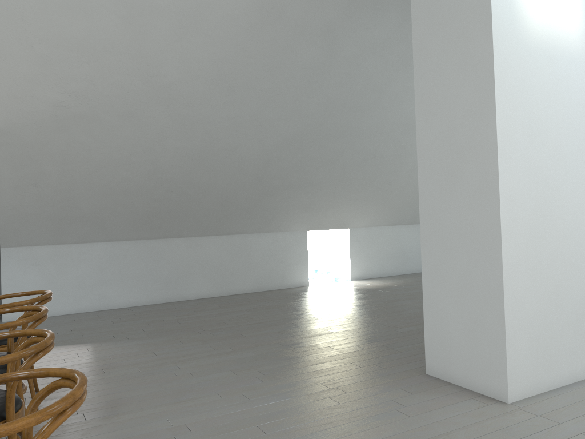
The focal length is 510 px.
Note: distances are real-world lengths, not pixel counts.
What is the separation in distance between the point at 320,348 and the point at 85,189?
3.33 m

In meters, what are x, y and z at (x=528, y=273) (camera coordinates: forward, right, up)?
(3.21, 1.49, -0.44)

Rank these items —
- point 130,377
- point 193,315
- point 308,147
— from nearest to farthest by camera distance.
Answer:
point 130,377 < point 193,315 < point 308,147

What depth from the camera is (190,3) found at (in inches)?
175

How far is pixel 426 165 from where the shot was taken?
11.9 feet

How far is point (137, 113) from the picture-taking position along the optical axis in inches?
206

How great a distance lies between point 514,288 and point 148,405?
8.01 ft

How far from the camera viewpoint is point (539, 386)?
127 inches

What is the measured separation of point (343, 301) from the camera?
6761 millimetres

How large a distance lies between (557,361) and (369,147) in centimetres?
419

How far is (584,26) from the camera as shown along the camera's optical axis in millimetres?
3592

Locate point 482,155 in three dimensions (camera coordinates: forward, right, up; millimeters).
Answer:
(3209, 1204, 307)

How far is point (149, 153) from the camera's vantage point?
5747 millimetres

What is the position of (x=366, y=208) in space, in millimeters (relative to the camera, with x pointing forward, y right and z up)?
(8395, 1226, -67)

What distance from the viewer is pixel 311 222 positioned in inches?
322

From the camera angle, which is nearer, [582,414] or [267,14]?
[582,414]

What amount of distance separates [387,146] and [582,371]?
4238 millimetres

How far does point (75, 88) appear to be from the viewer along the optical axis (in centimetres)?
476

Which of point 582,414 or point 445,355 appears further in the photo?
point 445,355

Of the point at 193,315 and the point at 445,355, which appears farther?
the point at 193,315

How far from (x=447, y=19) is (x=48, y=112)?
12.2 feet

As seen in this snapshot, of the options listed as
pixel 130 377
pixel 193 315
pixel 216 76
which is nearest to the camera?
pixel 130 377

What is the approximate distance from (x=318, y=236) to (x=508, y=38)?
1882 centimetres
